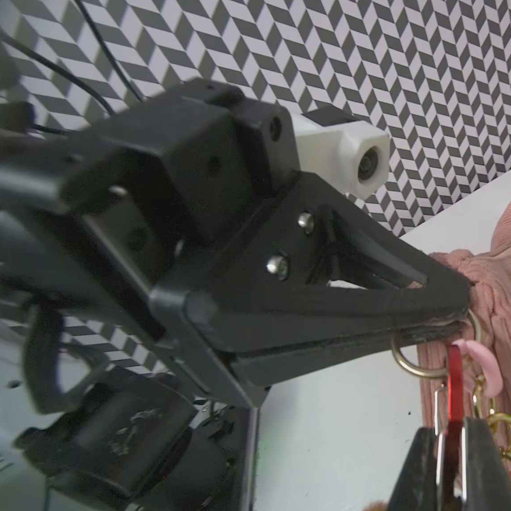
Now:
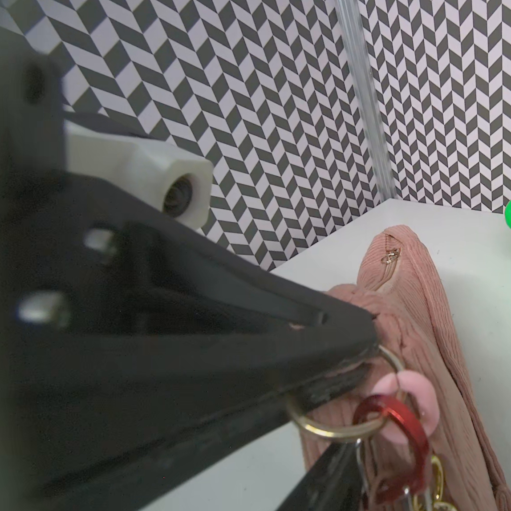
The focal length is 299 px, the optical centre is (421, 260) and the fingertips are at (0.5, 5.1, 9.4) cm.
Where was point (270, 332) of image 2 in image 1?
[384, 289]
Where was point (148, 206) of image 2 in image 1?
[336, 191]
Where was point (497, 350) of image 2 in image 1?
out of view
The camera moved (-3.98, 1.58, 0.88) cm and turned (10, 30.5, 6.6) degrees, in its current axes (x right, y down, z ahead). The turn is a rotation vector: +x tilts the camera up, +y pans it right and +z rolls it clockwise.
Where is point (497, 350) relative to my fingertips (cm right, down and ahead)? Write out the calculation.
Same point in image 1: out of view, so can't triangulate
Estimated depth ≈ 31.1 cm
Right of the camera ≈ 7.9 cm
Down from the camera ≈ 8.7 cm
Offset = (right, down, depth) - fingertips = (7.9, 8.7, 31.1) - (0.5, 5.1, 9.4) = (7.4, 3.6, 21.7) cm
Between the fingers? no
